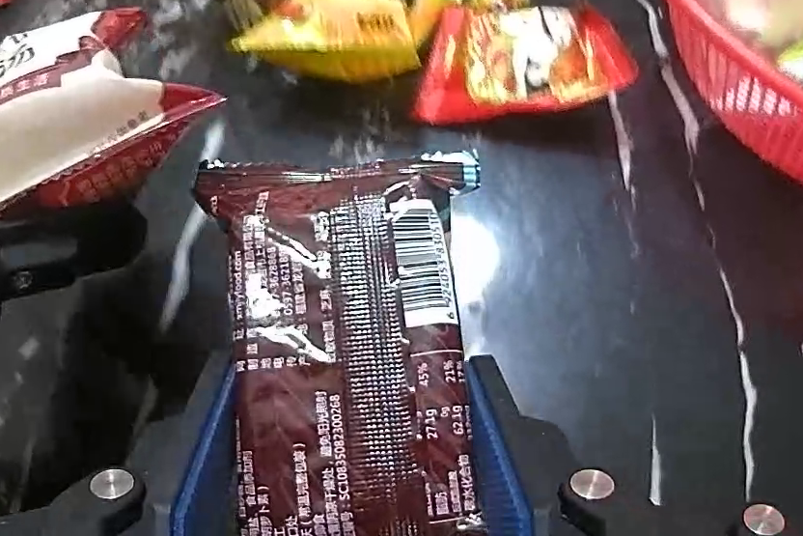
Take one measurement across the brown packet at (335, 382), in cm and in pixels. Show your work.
Physical size ≈ 4.2 cm
Edge pixels: (237, 386), (463, 377)
Size in pixels = √((463 - 237)² + (386 - 377)²) = 226 px
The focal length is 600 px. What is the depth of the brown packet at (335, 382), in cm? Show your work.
Distance = focal length · physical size / size in pixels = 600 · 4.2 / 226 = 11.2 cm
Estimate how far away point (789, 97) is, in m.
0.126
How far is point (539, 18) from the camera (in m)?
0.200
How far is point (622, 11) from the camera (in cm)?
23.8
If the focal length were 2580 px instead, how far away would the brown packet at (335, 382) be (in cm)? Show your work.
Distance = focal length · physical size / size in pixels = 2580 · 4.2 / 226 = 47.9 cm
